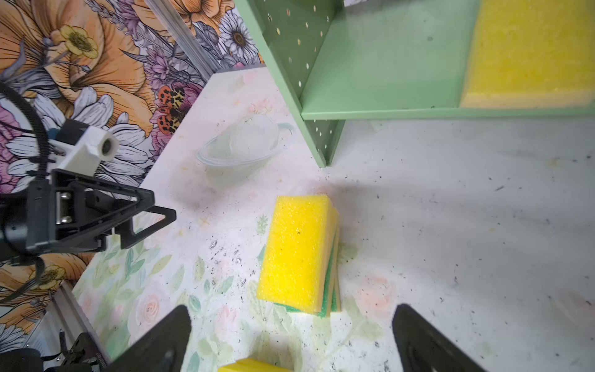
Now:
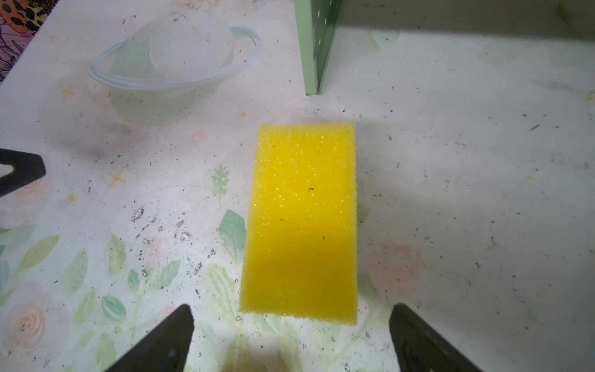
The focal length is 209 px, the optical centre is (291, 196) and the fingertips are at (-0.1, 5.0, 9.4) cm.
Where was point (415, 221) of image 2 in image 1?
[392, 260]
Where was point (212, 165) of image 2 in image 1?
[258, 214]
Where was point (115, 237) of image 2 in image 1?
[200, 258]
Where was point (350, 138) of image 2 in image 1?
[323, 204]
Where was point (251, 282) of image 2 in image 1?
[261, 291]
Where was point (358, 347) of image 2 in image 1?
[342, 352]
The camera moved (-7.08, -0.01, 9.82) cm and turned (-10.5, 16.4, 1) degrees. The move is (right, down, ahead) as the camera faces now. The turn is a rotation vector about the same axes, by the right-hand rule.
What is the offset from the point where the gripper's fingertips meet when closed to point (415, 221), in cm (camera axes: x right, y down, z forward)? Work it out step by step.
In image 1: (392, 260)
Lens distortion: small
With the camera's turn undone = (392, 260) rotated by (10.5, -16.4, -1) degrees = (324, 215)
Parallax in x = 324 − 415 = -91 px
Pixels from centre = 324 − 291 = 33 px
Depth = (focal length × move right − pixels from centre × move ahead) ÷ parallax = (209 × (-7.08) − 33 × 9.82) ÷ (-91) = (-1479.72 − 324.06) ÷ (-91) = -1803.78 ÷ (-91) = 19.8 cm
Right of the camera ≈ 11.8 cm
Down from the camera ≈ 2.2 cm
From the fingertips = (right, down, depth) − fingertips = (11.8, 2.2, 19.8) − (-0.1, 5.0, 9.4) = (11.9, -2.8, 10.4) cm
Between the fingers? no
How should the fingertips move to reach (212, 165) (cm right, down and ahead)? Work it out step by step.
In image 1: (258, 214)
Lens distortion: small
With the camera's turn undone = (258, 214) rotated by (10.5, -16.4, -1) degrees = (192, 176)
Parallax in x = 192 − 212 = -20 px
Pixels from centre = 192 − 291 = -99 px
Depth = (focal length × move right − pixels from centre × move ahead) ÷ parallax = (209 × (-7.08) − (-99) × 9.82) ÷ (-20) = (-1479.72 − (-972.18)) ÷ (-20) = -507.54 ÷ (-20) = 25.4 cm
Right of the camera ≈ -9.6 cm
Down from the camera ≈ -3.5 cm
From the fingertips = (right, down, depth) − fingertips = (-9.6, -3.5, 25.4) − (-0.1, 5.0, 9.4) = (-9.5, -8.5, 16.0) cm
Between the fingers? no
